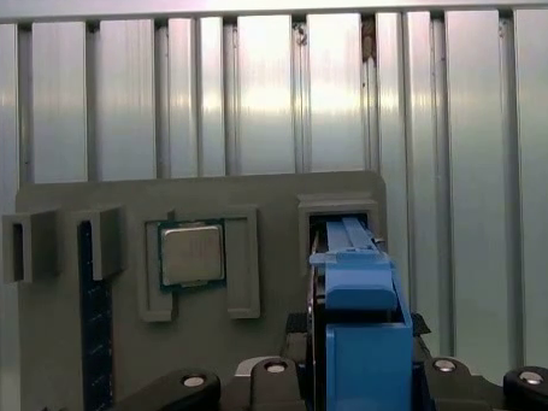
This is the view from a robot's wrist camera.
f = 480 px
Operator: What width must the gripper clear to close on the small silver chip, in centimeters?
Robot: 3
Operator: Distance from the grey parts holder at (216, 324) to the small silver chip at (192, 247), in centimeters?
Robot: 5
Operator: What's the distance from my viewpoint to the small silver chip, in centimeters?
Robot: 26
